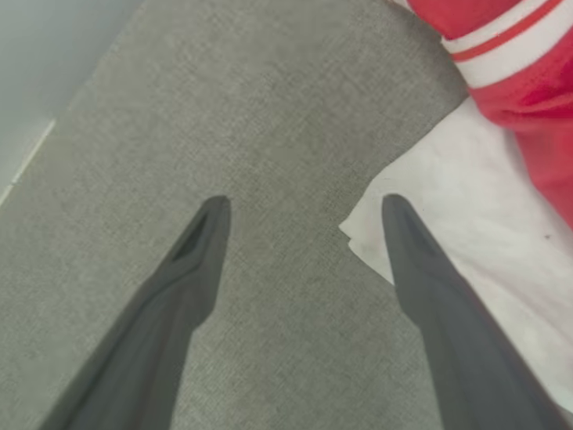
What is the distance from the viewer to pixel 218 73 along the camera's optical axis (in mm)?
181

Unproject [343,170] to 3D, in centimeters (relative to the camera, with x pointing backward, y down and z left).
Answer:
(-16.6, -2.0, -2.5)

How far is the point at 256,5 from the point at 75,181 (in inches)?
4.89

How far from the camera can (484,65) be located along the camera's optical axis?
0.137 metres

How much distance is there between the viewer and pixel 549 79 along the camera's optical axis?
0.129 meters

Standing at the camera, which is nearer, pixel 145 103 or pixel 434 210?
pixel 434 210

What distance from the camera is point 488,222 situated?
0.505ft

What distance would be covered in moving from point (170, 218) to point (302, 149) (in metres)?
0.069

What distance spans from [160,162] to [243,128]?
1.71 inches

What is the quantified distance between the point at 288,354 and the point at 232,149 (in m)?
0.094

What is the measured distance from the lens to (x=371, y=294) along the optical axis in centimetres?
16.4

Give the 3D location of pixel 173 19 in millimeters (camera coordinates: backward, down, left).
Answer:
(-187, -98, 57)

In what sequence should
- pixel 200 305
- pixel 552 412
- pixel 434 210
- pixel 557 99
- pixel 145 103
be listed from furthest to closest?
pixel 145 103, pixel 434 210, pixel 557 99, pixel 200 305, pixel 552 412

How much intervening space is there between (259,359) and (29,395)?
117mm

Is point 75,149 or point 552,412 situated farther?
point 75,149

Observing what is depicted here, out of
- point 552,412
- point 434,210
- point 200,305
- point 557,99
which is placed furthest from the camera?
point 434,210

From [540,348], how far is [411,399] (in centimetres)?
5.7

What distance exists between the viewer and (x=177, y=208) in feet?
0.599

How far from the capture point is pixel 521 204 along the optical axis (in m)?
0.151

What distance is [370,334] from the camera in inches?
6.46

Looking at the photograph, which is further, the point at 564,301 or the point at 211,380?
the point at 211,380

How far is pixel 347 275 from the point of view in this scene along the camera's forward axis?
0.544ft

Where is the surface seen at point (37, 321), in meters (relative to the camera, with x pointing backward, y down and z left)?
(-0.198, 0.052, 0.121)
